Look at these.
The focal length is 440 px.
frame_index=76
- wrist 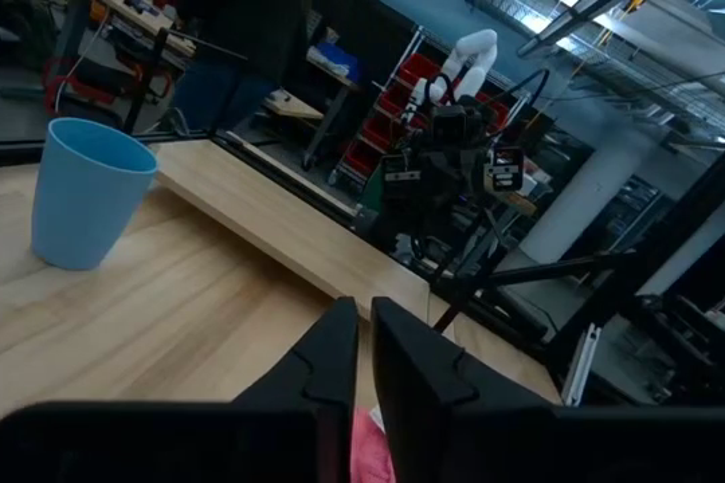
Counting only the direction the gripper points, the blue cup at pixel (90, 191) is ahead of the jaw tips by 0.203 meters.
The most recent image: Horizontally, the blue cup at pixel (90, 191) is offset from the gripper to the left.
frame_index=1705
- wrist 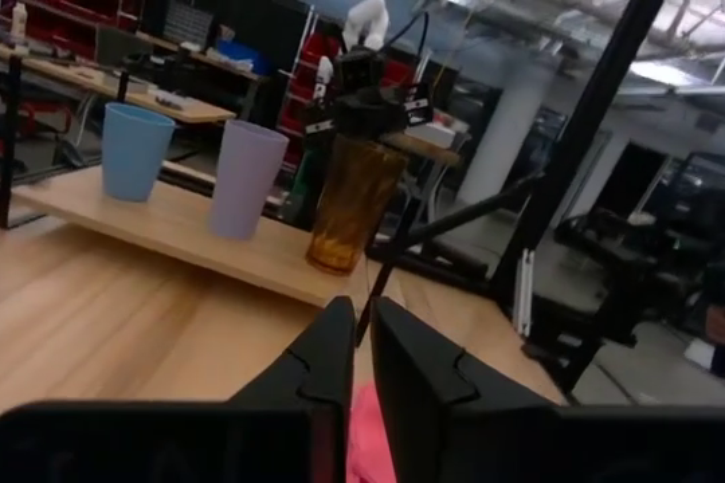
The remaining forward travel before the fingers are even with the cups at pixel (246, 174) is 0.402 meters.
